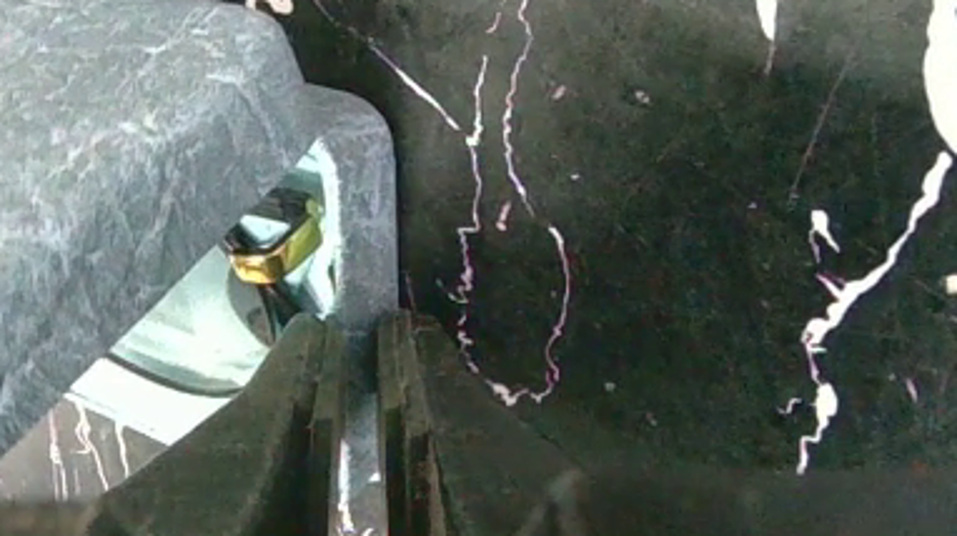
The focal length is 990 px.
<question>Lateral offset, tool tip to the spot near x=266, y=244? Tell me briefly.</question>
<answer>Something like 1.1 centimetres left.</answer>
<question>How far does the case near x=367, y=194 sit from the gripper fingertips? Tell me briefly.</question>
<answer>About 2.1 centimetres from the case near x=367, y=194.</answer>
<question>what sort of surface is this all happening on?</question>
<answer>a dark, marble-look surface</answer>
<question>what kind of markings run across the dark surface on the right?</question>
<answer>pale, jagged veins</answer>
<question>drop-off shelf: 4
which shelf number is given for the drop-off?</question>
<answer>4</answer>
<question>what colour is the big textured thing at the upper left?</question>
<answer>bluish grey</answer>
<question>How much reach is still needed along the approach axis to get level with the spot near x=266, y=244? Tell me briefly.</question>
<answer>Looks like 1.1 centimetres.</answer>
